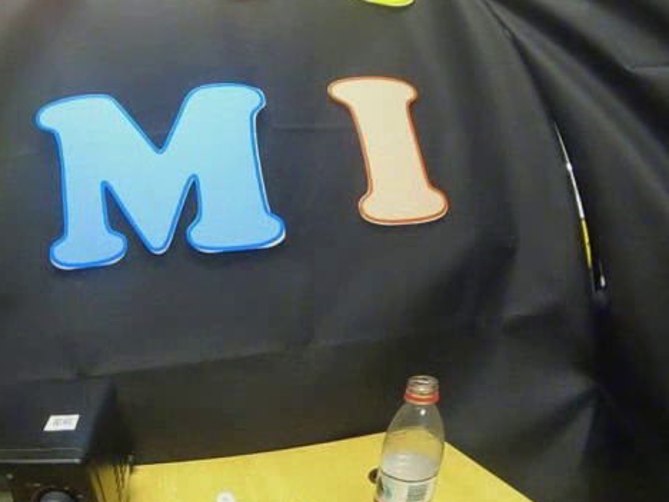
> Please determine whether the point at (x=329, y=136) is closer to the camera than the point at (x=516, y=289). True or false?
true
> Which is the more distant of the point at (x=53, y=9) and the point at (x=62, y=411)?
the point at (x=53, y=9)
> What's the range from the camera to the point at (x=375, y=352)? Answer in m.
around 0.671 meters
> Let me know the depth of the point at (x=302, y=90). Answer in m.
around 0.646 meters
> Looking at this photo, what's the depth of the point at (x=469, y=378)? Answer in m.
around 0.735 meters
